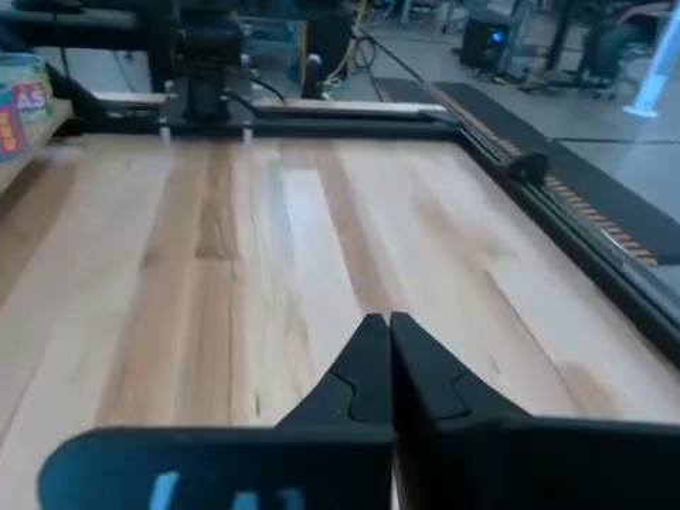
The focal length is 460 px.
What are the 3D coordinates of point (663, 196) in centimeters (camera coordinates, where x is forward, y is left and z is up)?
(267.0, -187.3, 34.0)

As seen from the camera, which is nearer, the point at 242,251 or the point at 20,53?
the point at 242,251

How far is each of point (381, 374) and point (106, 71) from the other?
42.20 inches

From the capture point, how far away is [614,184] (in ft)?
8.914

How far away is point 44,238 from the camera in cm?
39.9

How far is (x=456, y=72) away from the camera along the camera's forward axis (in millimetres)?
4561

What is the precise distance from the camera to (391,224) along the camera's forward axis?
18.86 inches

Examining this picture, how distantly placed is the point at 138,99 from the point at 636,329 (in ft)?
2.339

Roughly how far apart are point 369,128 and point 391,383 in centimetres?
61.8

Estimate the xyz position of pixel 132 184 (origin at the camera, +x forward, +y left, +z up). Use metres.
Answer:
(0.494, 0.226, 0.076)

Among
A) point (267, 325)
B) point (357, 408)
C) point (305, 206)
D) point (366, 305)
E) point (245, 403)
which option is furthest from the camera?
point (305, 206)

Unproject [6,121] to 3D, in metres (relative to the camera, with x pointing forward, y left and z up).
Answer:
(0.404, 0.300, 0.120)

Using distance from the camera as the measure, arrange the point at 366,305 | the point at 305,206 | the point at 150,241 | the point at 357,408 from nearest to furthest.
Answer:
the point at 357,408 < the point at 366,305 < the point at 150,241 < the point at 305,206

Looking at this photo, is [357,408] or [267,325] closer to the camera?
[357,408]

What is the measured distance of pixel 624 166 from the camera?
2.991m

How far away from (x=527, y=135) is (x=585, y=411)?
3367 mm

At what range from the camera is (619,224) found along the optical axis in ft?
7.611

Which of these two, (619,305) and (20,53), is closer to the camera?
(619,305)

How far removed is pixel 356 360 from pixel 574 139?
12.296ft

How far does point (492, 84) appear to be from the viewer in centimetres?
438.7

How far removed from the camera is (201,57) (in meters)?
0.573

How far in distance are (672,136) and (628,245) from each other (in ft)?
6.800

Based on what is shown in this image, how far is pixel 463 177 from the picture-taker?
0.591m
